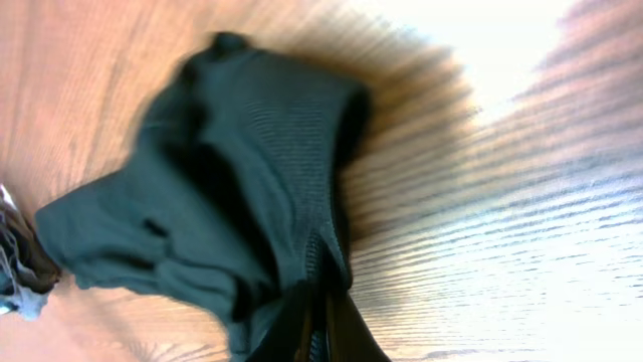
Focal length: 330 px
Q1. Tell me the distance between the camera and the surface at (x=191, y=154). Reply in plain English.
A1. About 9.0 in.

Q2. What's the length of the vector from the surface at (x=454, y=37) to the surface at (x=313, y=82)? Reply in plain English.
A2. That's roughly 2.5 in.

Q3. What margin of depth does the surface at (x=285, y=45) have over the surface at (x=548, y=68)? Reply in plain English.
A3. Roughly 2.1 in.

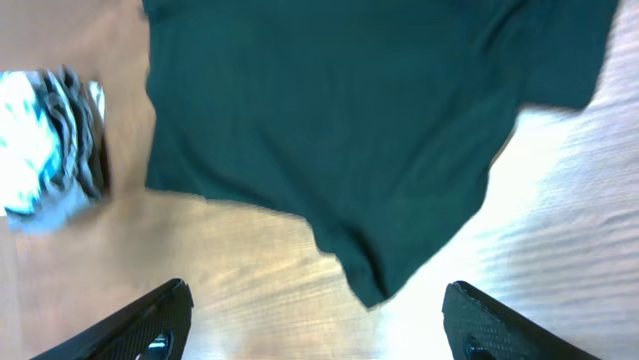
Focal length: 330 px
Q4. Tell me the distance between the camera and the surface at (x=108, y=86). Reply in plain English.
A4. About 24.5 in.

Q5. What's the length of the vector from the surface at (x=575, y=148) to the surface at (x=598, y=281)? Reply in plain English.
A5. That's roughly 4.5 in.

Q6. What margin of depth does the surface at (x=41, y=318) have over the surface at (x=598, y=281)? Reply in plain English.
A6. Roughly 17.8 in.

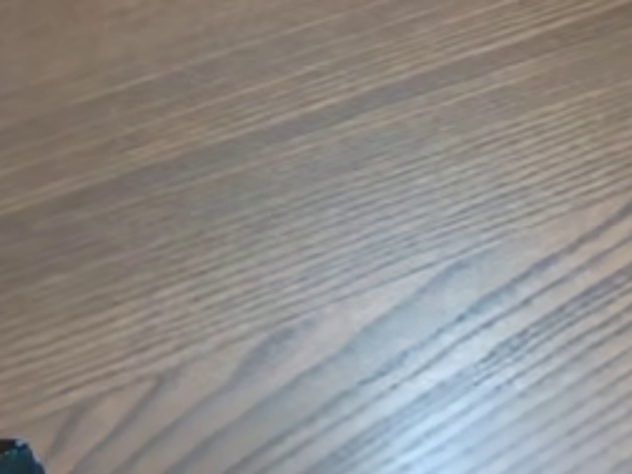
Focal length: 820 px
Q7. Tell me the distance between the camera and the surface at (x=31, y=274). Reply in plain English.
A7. About 14.0 in.

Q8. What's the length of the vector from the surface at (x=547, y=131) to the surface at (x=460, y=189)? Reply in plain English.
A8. That's roughly 2.1 in.

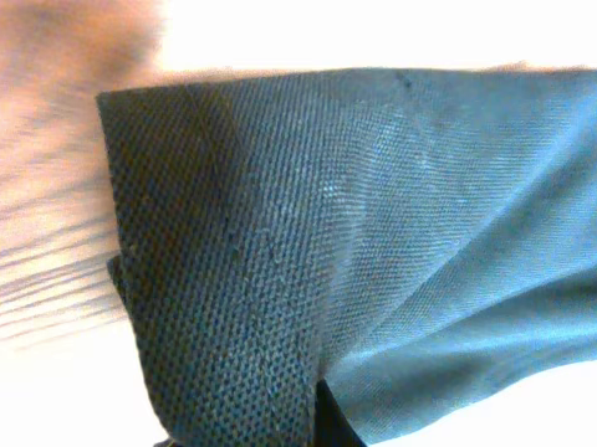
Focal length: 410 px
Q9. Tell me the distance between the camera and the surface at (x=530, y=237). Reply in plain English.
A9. About 6.9 in.

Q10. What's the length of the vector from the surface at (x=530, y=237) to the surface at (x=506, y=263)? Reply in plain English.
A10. That's roughly 0.6 in.

